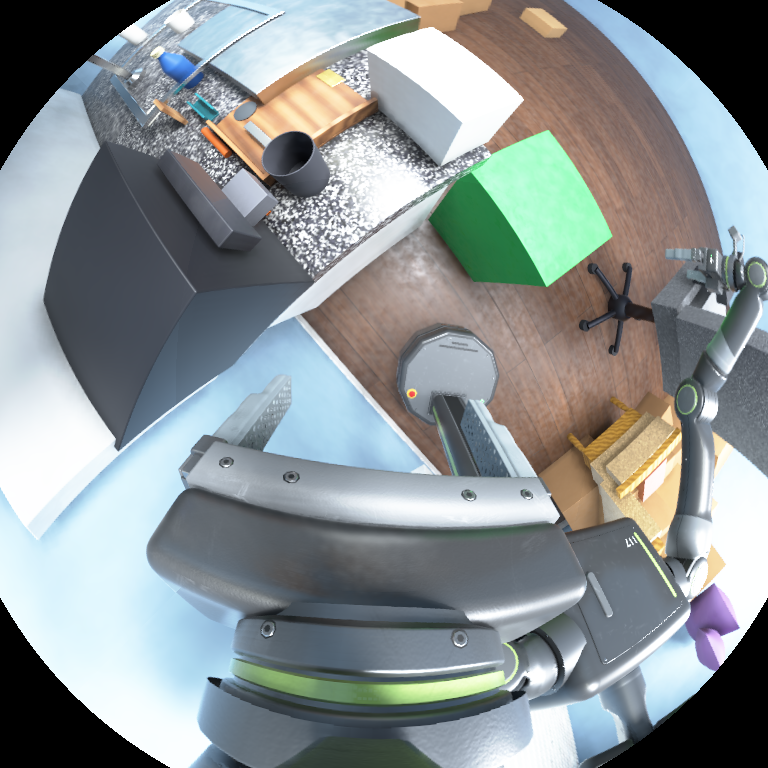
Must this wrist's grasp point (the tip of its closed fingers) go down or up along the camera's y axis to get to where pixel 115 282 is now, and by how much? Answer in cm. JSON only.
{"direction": "up", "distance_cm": 10.6}

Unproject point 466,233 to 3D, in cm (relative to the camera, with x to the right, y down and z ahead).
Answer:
(33.3, -60.8, 91.6)

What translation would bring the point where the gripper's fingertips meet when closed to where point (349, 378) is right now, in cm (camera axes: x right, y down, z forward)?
(-18.7, -4.1, 128.8)

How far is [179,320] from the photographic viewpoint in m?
0.16

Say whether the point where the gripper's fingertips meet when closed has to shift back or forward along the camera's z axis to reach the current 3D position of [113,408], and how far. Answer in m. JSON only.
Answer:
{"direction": "forward", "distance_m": 0.029}

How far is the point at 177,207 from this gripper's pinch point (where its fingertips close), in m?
0.29

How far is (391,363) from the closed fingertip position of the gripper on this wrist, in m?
1.34

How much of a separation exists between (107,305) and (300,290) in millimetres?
340

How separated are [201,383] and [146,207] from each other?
1.140ft

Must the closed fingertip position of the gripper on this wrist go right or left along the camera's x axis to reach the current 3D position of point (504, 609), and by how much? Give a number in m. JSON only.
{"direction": "right", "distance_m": 0.028}

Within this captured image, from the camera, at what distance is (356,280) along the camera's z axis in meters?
1.33

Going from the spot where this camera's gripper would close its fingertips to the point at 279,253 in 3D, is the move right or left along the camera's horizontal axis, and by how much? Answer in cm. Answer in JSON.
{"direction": "left", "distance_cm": 17.7}

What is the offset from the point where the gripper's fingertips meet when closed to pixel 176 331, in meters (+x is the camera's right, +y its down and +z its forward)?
(-0.172, -0.055, 0.009)

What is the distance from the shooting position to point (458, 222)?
89.8 centimetres

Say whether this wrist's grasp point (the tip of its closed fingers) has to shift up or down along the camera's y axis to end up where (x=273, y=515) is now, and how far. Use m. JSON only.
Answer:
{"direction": "down", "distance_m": 0.020}

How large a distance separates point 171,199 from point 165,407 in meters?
0.29

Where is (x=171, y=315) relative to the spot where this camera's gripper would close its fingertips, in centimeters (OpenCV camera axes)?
(-16.6, -6.5, -0.5)

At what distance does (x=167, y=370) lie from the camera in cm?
21.6

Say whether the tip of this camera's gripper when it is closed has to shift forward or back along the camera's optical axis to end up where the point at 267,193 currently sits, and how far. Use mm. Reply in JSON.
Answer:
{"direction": "forward", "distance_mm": 145}

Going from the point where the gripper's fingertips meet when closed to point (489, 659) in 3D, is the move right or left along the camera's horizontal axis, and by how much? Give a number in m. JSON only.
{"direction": "right", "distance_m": 0.022}
